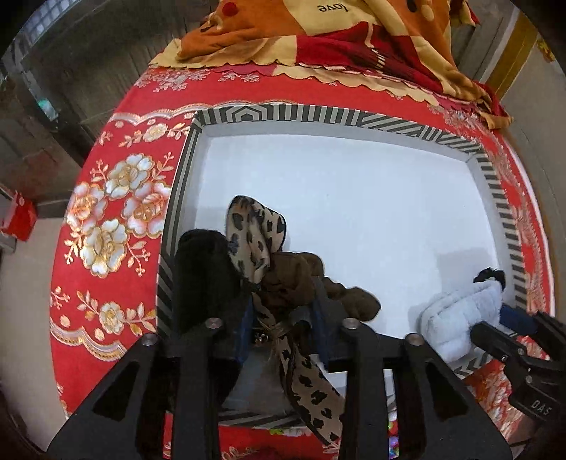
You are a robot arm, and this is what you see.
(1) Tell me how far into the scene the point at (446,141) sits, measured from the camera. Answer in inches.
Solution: 7.0 in.
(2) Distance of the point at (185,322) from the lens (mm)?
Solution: 92 mm.
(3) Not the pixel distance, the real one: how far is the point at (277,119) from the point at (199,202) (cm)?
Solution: 9.9 cm.
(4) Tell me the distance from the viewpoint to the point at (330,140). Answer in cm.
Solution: 19.2 cm.
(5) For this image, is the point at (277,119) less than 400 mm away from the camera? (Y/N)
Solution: Y.
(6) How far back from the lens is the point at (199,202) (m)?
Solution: 0.167 m.
